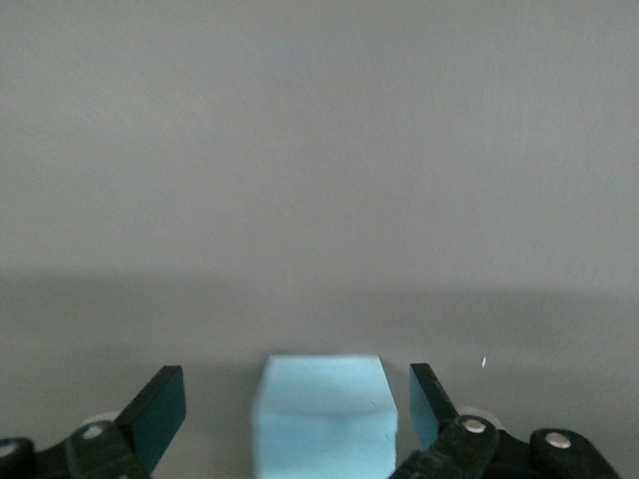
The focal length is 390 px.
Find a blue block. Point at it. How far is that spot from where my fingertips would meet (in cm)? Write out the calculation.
Where the fingertips would meet: at (298, 390), depth: about 16.4 cm
Blue block: at (325, 414), depth: about 16.7 cm
Ahead = object depth - fingertip depth = 16.7 - 16.4 = 0.3 cm
Right of the fingertips: about 1.2 cm
Down from the fingertips: about 1.2 cm
Straight-line distance = sqrt(ahead^2 + right^2 + down^2) = sqrt(0.3^2 + 1.2^2 + 1.2^2) = 1.7 cm
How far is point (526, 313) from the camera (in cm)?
22.1
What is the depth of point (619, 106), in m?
0.210
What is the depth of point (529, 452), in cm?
10.0
